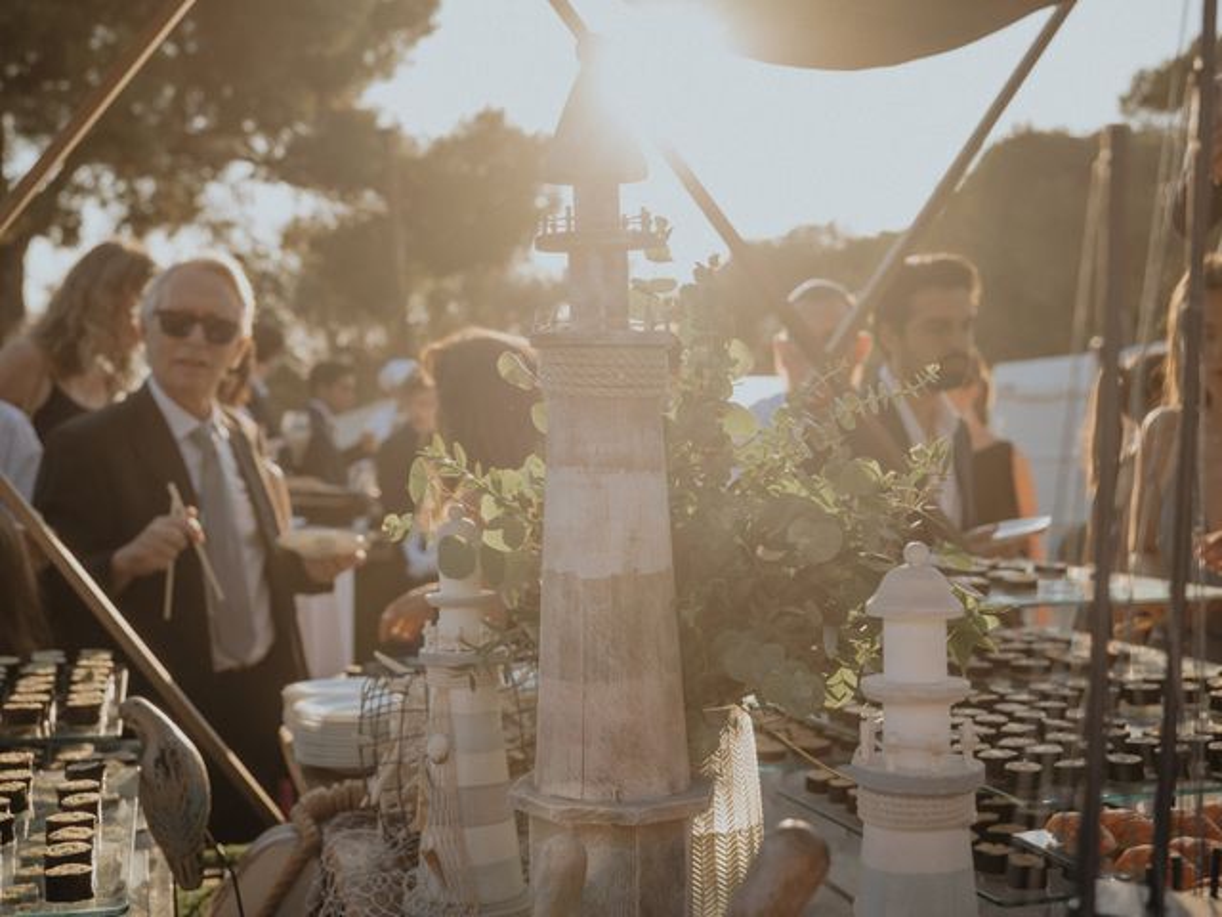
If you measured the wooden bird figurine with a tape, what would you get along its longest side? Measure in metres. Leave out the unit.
0.2
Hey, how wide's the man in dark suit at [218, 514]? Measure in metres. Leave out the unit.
0.5
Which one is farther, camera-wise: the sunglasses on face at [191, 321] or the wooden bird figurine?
sunglasses on face
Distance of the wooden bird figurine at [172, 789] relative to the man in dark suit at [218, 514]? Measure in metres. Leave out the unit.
1.8
